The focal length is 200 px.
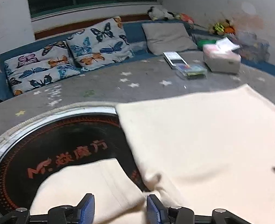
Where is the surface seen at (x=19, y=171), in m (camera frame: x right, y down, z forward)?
(-0.158, 0.073, 0.227)

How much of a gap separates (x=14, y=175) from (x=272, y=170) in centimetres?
32.1

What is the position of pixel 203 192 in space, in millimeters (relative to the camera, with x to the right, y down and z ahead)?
(65, 74, 176)

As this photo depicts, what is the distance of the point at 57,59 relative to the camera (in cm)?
170.3

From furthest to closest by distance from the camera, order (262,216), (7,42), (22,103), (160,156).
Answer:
(7,42) > (22,103) > (160,156) > (262,216)

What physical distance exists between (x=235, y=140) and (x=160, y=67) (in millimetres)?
359

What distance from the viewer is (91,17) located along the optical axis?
236.7 centimetres

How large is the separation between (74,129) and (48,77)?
4.704 feet

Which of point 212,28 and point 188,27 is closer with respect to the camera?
point 212,28

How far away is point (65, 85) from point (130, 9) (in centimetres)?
257.3

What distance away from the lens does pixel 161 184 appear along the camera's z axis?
178 millimetres

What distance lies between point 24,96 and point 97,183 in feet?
1.294

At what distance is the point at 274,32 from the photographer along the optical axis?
166.9cm

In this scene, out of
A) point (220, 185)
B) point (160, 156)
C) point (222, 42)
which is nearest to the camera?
point (220, 185)

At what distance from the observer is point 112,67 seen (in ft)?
1.905

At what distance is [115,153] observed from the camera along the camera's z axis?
250 millimetres

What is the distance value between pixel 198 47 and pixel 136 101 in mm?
2107

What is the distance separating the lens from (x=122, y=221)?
6.15 inches

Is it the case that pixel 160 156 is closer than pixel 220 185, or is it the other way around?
pixel 220 185

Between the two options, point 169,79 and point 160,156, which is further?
point 169,79

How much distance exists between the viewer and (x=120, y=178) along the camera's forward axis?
0.188 m

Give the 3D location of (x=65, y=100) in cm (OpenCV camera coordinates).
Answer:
(-14.8, -2.7, 40.3)

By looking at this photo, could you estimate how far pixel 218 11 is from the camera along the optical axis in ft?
7.225
